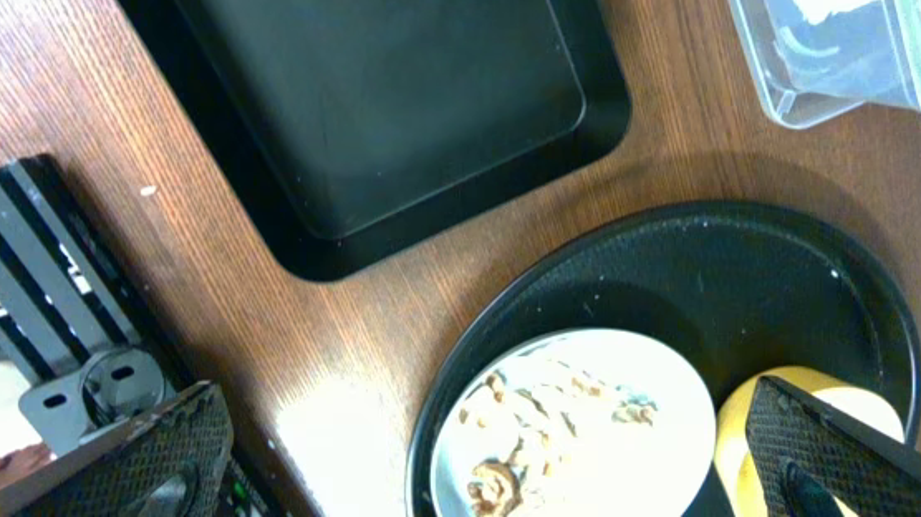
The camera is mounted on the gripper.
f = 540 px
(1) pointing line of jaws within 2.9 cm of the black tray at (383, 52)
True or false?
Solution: False
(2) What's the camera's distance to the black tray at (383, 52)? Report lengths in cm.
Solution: 27.5
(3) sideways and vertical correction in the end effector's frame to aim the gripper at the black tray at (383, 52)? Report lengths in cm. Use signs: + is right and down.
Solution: [-5.6, -2.8]
